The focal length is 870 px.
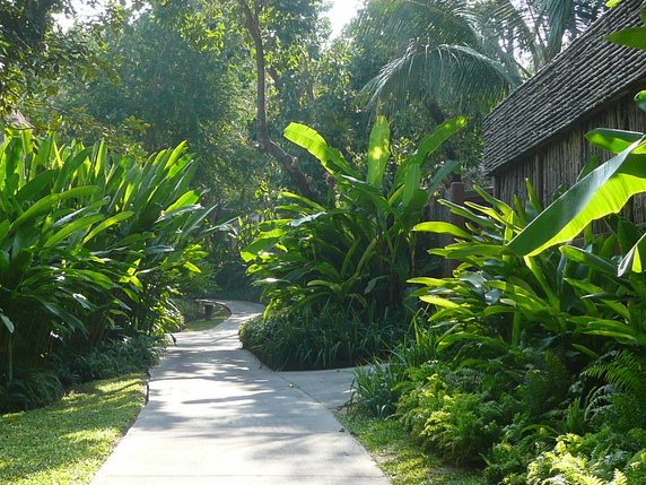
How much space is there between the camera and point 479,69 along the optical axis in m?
17.7

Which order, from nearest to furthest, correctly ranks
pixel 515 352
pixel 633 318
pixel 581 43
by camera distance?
pixel 633 318 < pixel 515 352 < pixel 581 43

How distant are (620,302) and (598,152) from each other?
7.19 ft

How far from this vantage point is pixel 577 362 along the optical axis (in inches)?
226

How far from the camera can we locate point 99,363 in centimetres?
930

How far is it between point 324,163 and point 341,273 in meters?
1.69

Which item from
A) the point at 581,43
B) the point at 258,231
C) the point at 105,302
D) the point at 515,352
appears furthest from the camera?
the point at 258,231

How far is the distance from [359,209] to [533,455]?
6.44m

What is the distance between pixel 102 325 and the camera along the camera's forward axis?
9846 millimetres

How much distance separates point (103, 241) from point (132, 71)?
63.6ft

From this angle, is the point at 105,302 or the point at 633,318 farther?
the point at 105,302

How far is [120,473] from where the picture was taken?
501 centimetres

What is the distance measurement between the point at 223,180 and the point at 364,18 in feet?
40.4

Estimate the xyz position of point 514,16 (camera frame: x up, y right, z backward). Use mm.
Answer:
(4901, 4120, -18973)

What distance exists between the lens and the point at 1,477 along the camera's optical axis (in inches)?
186

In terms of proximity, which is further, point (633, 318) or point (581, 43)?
point (581, 43)

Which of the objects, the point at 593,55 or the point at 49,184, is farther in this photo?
the point at 49,184

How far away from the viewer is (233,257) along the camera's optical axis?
38093 millimetres

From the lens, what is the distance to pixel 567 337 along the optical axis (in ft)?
19.1

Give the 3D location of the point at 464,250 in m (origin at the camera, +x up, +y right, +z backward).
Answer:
(-0.04, 0.96, -6.12)

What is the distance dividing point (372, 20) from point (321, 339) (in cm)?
983

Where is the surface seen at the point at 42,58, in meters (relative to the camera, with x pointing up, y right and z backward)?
(2.35, -3.59, -10.74)

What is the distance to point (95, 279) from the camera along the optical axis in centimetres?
748
